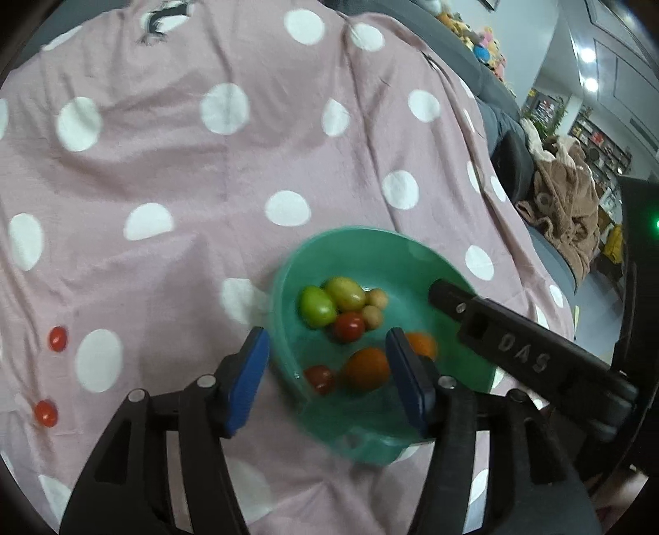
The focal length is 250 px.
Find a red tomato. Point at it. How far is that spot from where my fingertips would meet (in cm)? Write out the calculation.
Where the fingertips would meet: pixel (329, 335), depth ≈ 13.1 cm
Red tomato: pixel (349, 326), depth ≈ 23.2 cm
Ahead = object depth - fingertip depth = 23.2 - 13.1 = 10.1 cm
Right of the fingertips ≈ 1.8 cm
Down from the fingertips ≈ 1.8 cm
Straight-line distance = sqrt(ahead^2 + right^2 + down^2) = sqrt(10.1^2 + 1.8^2 + 1.8^2) = 10.4 cm
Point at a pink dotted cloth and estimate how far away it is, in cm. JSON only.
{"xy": [177, 143], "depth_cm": 24.4}
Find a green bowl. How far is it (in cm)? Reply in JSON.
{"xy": [376, 266], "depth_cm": 28.2}
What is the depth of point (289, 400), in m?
0.165
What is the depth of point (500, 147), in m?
0.730
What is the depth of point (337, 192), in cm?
40.2
